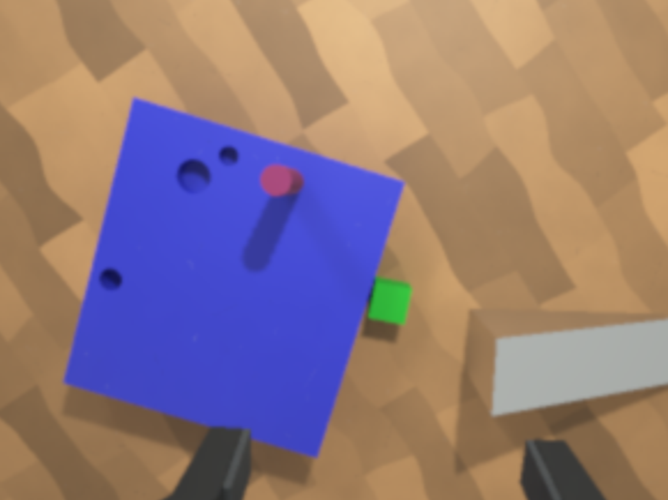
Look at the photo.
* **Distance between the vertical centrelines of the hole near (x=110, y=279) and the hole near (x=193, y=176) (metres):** 0.091 m
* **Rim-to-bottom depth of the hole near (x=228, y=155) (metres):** 0.012 m
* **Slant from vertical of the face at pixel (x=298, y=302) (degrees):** 90 degrees
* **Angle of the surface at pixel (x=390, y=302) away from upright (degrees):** 90 degrees
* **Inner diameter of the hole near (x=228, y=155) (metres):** 0.013 m
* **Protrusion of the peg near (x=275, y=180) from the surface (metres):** 0.069 m
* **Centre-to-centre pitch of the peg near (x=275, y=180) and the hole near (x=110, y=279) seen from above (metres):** 0.140 m
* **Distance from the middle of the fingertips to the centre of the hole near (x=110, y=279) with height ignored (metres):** 0.177 m
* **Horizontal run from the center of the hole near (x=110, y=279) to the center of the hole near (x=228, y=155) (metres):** 0.117 m
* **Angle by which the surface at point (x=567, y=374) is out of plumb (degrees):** 64 degrees
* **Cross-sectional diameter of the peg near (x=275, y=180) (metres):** 0.017 m
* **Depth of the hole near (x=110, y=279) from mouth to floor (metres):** 0.017 m
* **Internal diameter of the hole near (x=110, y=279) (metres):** 0.016 m
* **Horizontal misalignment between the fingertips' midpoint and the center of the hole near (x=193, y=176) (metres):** 0.141 m
